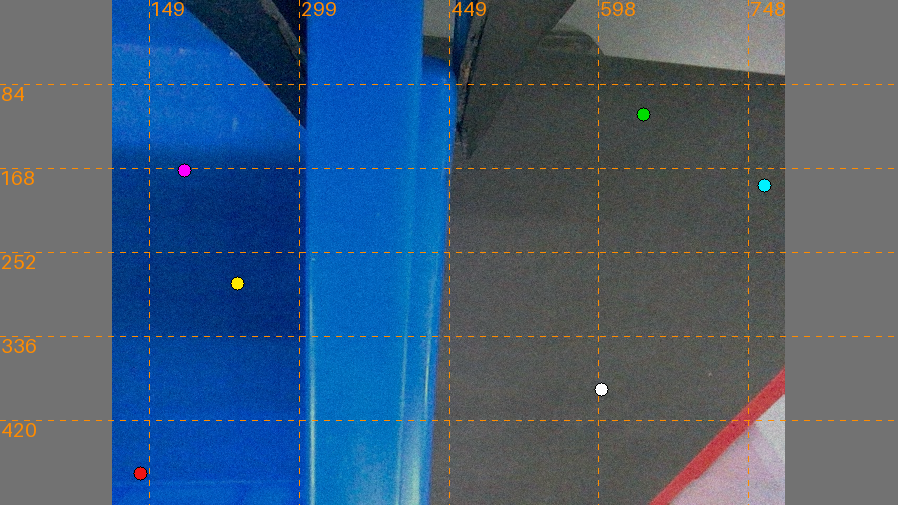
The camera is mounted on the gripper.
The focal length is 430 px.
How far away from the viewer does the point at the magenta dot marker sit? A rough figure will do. The picture puts the point at the magenta dot marker at a depth of 22 cm.
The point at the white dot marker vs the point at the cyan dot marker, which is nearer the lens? Out of the point at the white dot marker and the point at the cyan dot marker, closest to the camera is the point at the cyan dot marker.
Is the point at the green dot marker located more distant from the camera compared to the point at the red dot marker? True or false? True.
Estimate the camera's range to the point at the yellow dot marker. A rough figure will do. The point at the yellow dot marker sits 24 cm from the camera.
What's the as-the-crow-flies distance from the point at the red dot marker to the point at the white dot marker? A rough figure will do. The point at the red dot marker and the point at the white dot marker are 50 cm apart.
